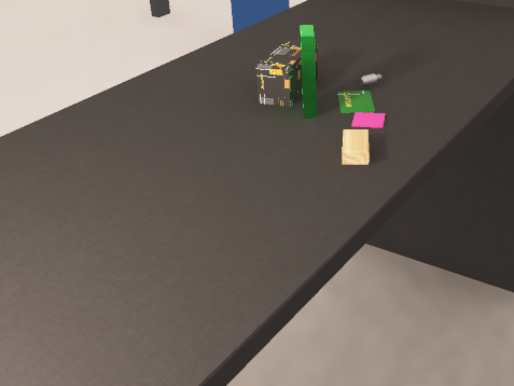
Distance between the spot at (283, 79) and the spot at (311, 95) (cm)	6
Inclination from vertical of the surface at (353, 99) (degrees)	90
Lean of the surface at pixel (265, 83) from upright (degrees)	0
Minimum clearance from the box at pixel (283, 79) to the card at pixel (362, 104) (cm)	5
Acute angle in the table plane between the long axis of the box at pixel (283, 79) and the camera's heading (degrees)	26
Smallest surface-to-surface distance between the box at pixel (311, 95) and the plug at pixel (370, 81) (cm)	10
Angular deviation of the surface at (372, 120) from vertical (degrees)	89
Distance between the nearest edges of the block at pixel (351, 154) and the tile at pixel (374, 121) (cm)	5
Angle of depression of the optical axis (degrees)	30
